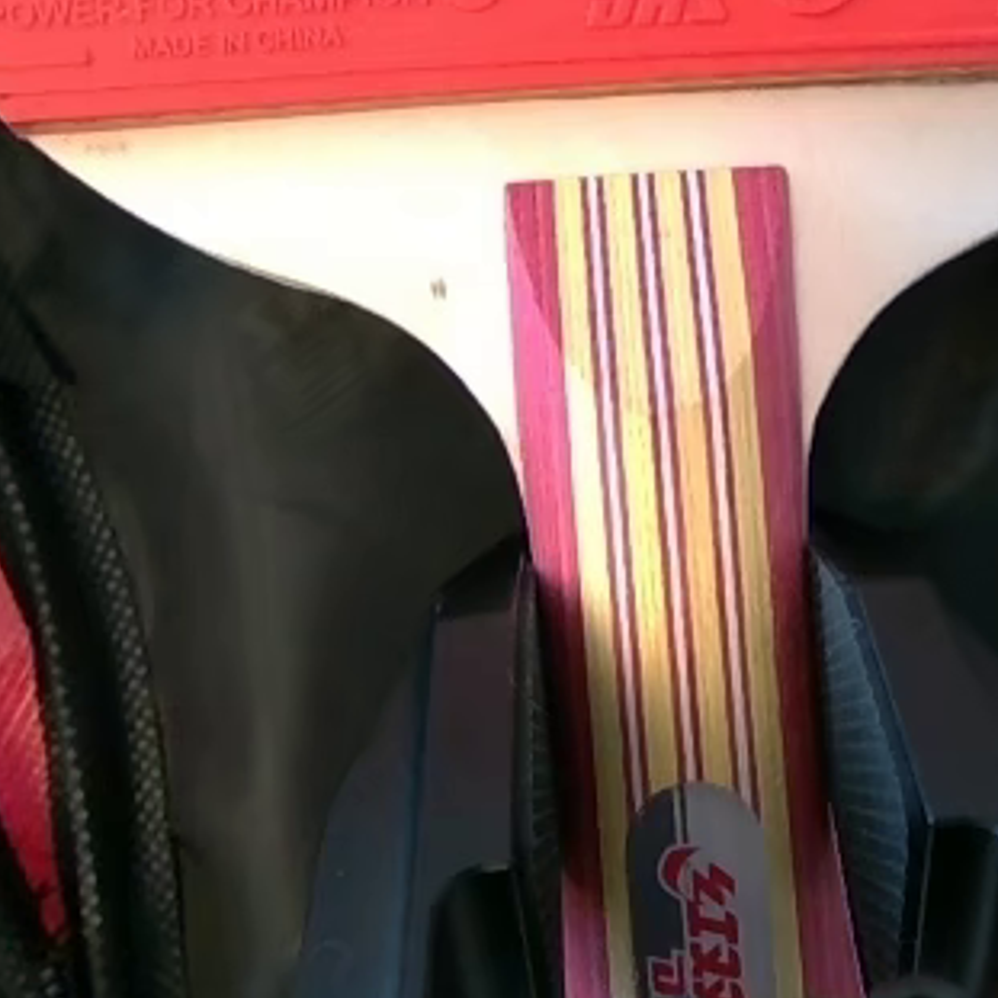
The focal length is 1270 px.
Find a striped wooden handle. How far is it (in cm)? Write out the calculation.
Location: (646, 277)
Endpoints: (543, 608), (802, 584)
Size in pixels = sqrt((802 - 543)^2 + (608 - 584)^2) = 260 px
Actual size ≈ 2.3 cm
Depth = focal length * actual size / size in pixels = 1270 * 2.3 / 260 = 11.2 cm
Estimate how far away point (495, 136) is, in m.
0.11
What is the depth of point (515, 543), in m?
0.12
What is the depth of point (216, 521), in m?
0.13
